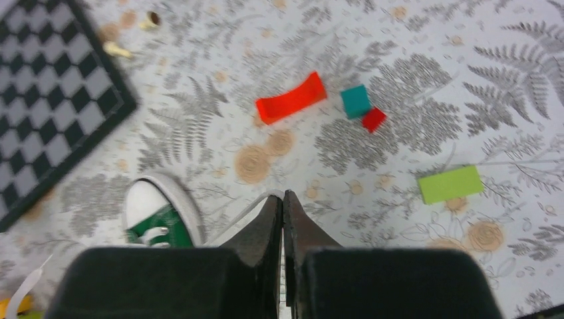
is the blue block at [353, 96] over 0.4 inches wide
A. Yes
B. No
A.
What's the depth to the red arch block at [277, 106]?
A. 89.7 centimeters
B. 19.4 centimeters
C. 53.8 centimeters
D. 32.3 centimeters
D.
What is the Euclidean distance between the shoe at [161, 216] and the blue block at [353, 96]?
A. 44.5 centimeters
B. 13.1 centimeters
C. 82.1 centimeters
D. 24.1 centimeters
D.
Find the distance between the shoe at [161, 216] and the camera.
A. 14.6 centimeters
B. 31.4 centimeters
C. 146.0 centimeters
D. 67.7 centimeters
B.
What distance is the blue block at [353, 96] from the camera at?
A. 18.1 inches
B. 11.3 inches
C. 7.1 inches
B.
